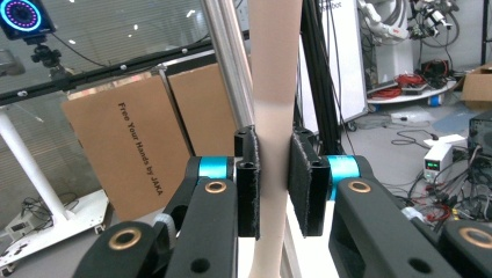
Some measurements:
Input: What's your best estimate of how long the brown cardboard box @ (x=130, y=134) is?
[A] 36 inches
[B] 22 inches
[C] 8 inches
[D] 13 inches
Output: A
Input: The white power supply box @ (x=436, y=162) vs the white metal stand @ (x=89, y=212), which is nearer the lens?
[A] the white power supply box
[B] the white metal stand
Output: A
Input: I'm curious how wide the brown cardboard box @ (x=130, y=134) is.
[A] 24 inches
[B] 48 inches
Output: A
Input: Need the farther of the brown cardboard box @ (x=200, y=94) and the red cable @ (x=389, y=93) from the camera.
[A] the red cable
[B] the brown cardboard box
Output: A
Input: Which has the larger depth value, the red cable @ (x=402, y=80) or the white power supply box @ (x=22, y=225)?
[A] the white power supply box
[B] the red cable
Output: B
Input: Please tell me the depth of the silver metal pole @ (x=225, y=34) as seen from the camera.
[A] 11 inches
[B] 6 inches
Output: B
